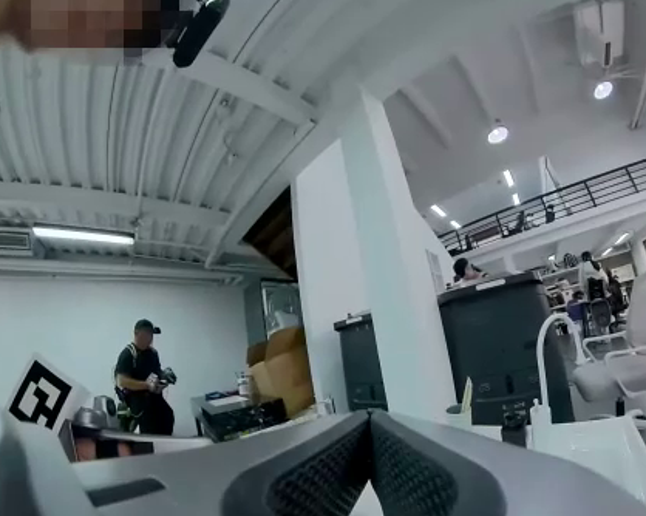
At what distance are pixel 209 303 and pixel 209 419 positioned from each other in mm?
2715

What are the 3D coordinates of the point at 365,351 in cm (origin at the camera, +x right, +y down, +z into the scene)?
(23.8, 54.5, 127.5)

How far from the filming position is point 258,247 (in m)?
3.356

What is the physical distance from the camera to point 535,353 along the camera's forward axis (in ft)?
2.152

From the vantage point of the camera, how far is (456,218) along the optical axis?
5863 millimetres

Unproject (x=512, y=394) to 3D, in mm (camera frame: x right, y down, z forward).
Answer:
(775, 554, 658)

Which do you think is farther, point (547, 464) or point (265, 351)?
point (265, 351)

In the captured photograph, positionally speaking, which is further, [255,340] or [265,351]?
[255,340]

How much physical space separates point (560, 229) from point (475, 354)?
17.718ft

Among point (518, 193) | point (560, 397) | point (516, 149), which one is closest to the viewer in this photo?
point (560, 397)

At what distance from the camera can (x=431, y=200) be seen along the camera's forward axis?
5.894 metres

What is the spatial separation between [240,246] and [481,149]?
5.806 meters

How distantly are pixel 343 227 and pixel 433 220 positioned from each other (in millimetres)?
5076

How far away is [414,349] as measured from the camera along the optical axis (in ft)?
2.454

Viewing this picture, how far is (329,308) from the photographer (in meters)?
1.687

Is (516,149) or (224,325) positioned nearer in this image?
(224,325)

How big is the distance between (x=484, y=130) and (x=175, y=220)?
6393 mm

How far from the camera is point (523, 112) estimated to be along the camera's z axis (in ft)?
12.874

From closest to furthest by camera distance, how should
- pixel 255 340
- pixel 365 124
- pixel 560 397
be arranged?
pixel 560 397
pixel 365 124
pixel 255 340

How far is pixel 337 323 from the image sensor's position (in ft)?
4.654

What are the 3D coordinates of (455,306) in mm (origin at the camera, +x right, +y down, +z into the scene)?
(585, 205, 914)

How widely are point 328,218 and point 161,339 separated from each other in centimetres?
315.1

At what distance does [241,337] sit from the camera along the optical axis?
12.602 feet
